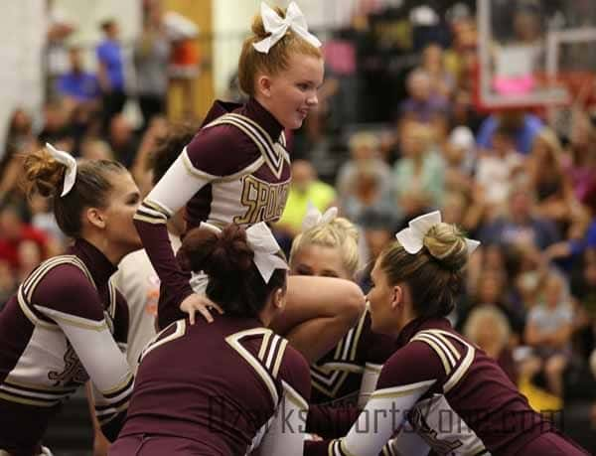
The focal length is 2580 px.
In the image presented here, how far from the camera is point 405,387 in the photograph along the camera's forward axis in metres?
6.93

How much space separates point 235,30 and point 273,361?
20.9 metres

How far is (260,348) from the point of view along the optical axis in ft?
21.7

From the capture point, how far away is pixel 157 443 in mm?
6341

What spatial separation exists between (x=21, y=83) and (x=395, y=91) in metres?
3.55

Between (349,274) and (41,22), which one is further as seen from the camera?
(41,22)

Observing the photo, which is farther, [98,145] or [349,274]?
[98,145]

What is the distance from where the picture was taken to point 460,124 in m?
20.1

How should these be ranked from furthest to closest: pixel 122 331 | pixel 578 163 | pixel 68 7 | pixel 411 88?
pixel 68 7
pixel 411 88
pixel 578 163
pixel 122 331

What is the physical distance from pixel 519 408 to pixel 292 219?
10.2 metres

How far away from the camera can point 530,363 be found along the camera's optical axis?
14.0 metres

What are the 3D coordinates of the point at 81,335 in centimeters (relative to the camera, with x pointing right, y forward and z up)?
(-61, 725, -30)

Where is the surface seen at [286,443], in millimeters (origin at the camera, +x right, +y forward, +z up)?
(-30, 6735, -562)

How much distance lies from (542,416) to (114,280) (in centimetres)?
220

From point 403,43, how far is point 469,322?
940cm

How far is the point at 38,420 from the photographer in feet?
24.9

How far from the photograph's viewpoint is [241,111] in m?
7.65

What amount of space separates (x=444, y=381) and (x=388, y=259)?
0.54 meters

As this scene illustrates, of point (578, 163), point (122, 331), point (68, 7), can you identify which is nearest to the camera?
point (122, 331)

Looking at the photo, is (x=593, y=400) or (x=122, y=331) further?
(x=593, y=400)

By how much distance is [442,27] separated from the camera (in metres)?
23.2

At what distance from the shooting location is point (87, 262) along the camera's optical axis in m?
7.59

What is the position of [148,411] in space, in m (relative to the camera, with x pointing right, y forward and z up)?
(-0.38, 6.49, -0.46)
